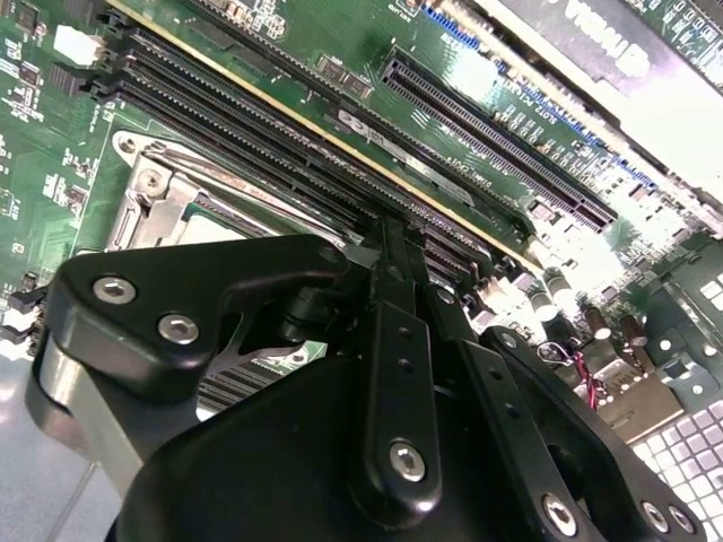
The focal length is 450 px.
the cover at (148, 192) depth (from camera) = 15.1 centimeters
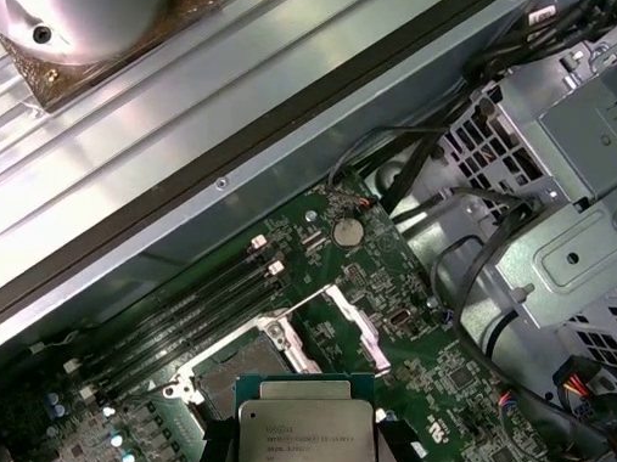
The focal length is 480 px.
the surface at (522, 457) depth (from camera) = 31.9 centimeters
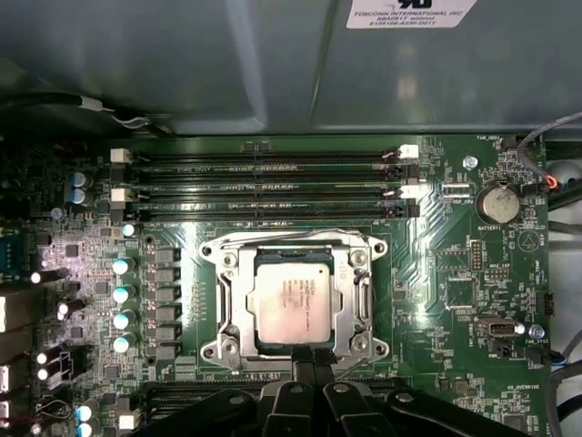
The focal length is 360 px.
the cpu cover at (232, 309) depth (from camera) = 19.1 centimeters
